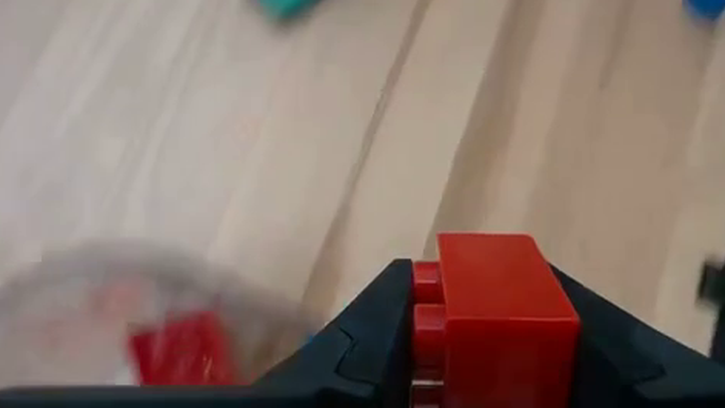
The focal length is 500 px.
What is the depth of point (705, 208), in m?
0.305
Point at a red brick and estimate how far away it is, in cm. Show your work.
Position in the image: (497, 333)
Edges: (413, 350), (574, 353)
Apparent span = sqrt((574 - 413)^2 + (353 - 350)^2) = 161 px
Real span: about 2.4 cm
Distance = focal length * real span / apparent span = 500 * 2.4 / 161 = 7.5 cm
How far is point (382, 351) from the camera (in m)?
0.066
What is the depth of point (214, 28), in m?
0.232
